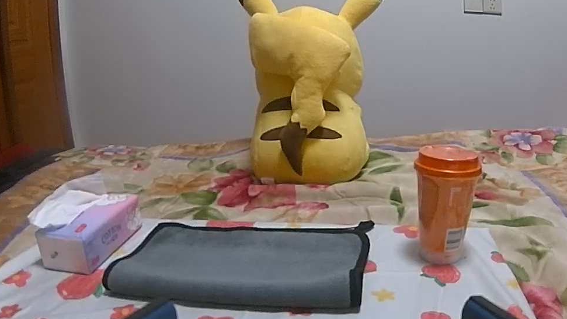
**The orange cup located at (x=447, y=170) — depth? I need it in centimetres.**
47.7

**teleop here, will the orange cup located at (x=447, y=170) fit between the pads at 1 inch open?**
No.

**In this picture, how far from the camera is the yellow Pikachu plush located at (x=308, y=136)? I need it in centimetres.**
81.2

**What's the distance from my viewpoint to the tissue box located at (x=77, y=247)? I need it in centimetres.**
49.3

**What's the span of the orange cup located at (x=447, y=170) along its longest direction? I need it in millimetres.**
147

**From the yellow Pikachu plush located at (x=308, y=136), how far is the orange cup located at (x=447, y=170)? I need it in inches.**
15.2

